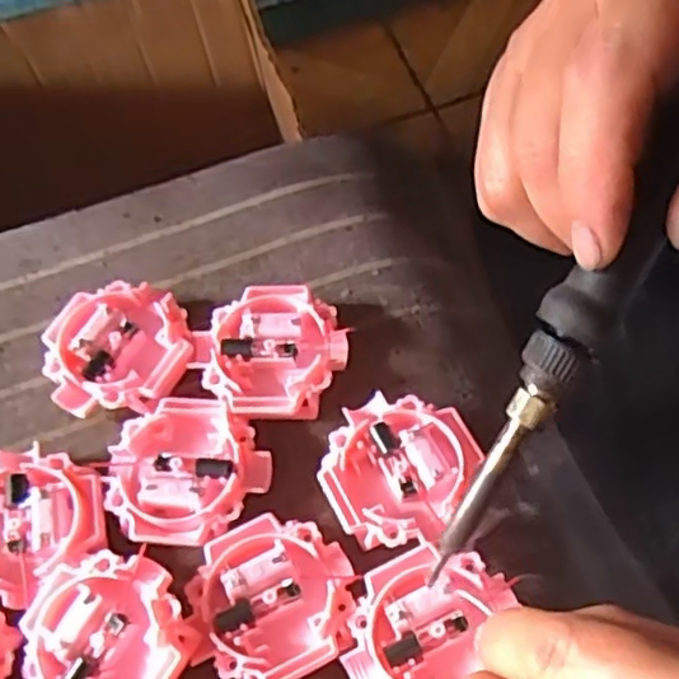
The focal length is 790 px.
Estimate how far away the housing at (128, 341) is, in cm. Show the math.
Edges: (43, 349), (195, 349)
Physical size ≈ 5.7 cm
Apparent size = 195 - 43 = 152 px
Depth = focal length · physical size / apparent size = 790 · 5.7 / 152 = 29.6 cm
